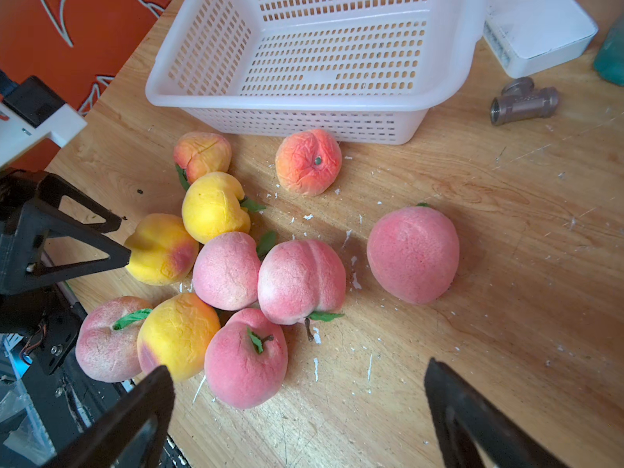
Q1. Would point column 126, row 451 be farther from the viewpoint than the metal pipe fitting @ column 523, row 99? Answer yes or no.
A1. no

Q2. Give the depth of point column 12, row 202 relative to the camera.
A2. The camera is 19.6 cm from point column 12, row 202.

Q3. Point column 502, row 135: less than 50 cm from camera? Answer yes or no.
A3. yes

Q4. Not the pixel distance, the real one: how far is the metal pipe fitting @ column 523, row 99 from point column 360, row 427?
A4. Just about 32.3 cm.

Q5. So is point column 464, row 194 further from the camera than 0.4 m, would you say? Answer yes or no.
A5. no

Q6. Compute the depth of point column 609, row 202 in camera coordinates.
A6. It's 23.5 cm away.

